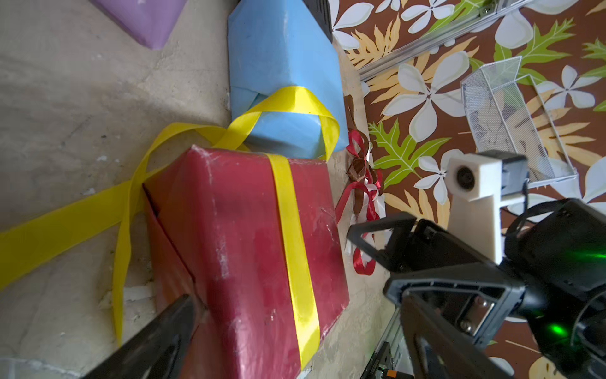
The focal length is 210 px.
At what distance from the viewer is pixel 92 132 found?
0.13 meters

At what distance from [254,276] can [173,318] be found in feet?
0.13

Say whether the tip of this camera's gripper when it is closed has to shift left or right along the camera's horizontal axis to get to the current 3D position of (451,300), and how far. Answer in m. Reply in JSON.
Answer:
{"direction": "right", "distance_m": 0.116}

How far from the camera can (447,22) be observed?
62.0cm

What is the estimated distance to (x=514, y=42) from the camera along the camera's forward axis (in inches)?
22.12

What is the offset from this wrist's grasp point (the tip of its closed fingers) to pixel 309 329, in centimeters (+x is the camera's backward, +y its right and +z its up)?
(-4.5, 0.5, -3.7)

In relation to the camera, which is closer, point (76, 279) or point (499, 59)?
point (76, 279)

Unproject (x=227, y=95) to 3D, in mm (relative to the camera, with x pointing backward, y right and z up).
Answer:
(-221, -77, 89)

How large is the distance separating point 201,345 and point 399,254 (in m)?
0.21

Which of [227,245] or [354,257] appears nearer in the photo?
[227,245]

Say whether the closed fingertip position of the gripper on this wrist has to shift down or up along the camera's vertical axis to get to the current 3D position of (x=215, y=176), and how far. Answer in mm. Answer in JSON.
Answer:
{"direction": "up", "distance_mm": 56}

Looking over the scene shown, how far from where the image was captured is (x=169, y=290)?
0.12 meters

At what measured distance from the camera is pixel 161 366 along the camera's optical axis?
3.11 inches

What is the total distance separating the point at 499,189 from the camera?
0.538ft

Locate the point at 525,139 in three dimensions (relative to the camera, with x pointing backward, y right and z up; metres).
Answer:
(-0.530, 0.561, 0.113)

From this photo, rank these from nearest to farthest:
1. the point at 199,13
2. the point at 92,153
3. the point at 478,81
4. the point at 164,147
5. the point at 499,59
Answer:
1. the point at 92,153
2. the point at 164,147
3. the point at 199,13
4. the point at 478,81
5. the point at 499,59

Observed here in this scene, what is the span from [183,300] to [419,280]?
14.7 centimetres

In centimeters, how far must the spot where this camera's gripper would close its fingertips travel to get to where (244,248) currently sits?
3.9

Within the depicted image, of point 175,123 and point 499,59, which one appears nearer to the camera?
point 175,123

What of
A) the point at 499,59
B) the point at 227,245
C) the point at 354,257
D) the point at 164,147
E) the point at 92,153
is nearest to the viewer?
the point at 227,245

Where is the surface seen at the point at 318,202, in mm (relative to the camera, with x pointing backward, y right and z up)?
(-177, 14, -12)

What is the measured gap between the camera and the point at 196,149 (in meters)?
0.10

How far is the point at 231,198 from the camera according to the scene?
0.11 m

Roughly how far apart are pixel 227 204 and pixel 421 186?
2.254 feet

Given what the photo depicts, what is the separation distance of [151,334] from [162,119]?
0.14 metres

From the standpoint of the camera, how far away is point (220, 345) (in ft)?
0.31

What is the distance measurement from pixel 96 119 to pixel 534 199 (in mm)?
796
